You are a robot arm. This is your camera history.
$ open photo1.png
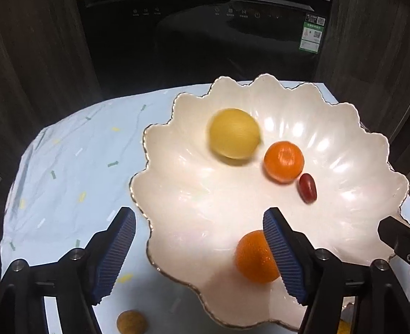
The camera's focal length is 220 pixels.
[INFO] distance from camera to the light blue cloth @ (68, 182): 240 millimeters
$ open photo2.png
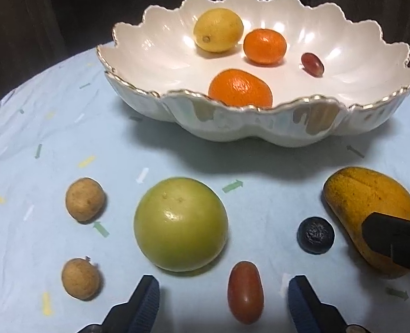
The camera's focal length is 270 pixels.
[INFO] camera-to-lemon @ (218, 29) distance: 257 millimeters
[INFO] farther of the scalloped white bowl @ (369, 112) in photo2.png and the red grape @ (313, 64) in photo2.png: The red grape
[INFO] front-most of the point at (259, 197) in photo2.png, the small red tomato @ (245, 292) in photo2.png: The small red tomato @ (245, 292) in photo2.png
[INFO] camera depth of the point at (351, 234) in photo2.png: 124 millimeters
